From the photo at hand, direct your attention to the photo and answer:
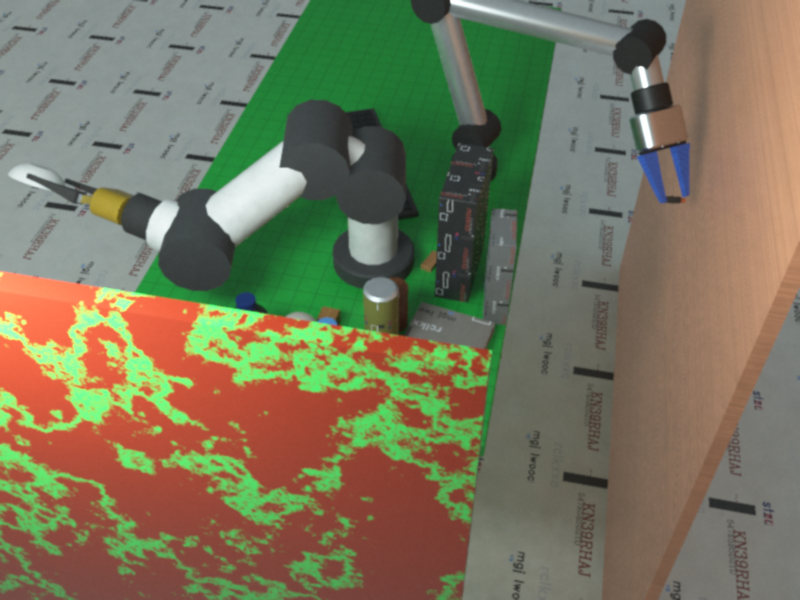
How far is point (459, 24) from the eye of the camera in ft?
5.134

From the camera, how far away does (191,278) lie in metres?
1.357

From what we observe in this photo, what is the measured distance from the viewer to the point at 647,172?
152.9 centimetres

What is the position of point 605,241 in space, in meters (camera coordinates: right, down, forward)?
(0.667, -0.190, 2.894)

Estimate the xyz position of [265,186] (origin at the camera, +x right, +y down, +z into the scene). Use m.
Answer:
(-0.204, -0.172, 1.350)

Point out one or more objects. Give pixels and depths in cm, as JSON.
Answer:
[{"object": "can", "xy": [381, 305], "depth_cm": 132.8}]

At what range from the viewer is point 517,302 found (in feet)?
8.843

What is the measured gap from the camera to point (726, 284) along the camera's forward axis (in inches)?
48.65

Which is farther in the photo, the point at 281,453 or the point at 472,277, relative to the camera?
the point at 472,277

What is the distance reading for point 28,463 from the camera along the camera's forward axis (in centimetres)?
87.0

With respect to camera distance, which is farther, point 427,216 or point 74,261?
point 74,261

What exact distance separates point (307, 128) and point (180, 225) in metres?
0.240

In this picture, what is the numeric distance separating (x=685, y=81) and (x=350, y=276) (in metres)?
0.953

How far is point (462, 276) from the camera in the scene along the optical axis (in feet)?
4.807

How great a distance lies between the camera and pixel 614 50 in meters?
1.513

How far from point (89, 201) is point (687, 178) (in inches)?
39.27

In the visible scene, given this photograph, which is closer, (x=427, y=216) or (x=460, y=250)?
(x=460, y=250)

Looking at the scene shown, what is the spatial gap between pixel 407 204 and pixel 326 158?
1.137ft
